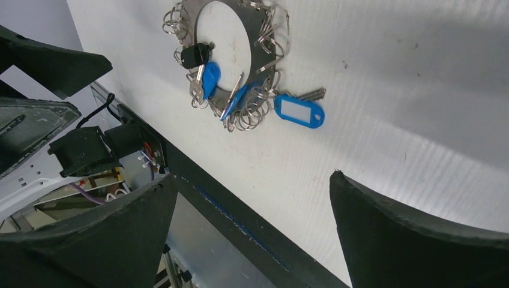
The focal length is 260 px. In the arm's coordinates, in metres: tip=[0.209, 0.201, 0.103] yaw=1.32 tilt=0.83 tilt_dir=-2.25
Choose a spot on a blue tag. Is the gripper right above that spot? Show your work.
Blue tag: pixel (302, 112)
Going straight down, the gripper lands at: (333, 126)
Gap right in the image ≈ -0.027 m
Gap up in the image ≈ 0.003 m
Image right, in the arm's axes = (cos(yaw), sin(yaw)) = (cos(1.32), sin(1.32)) = (0.248, 0.969)
Image up, in the arm's axes = (-sin(yaw), cos(yaw)) = (-0.969, 0.248)
Move = gap right · image right + gap up · image up = -0.027 · (0.248, 0.969) + 0.003 · (-0.969, 0.248) = (-0.010, -0.025) m
Goal = tip + move = (0.209, 0.201) + (-0.010, -0.025) = (0.199, 0.176) m
Length of the move = √((-0.010)² + (-0.025)²) = 0.027 m
Lined up (within 0.02 m)? 0.027 ≥ 0.02, so no
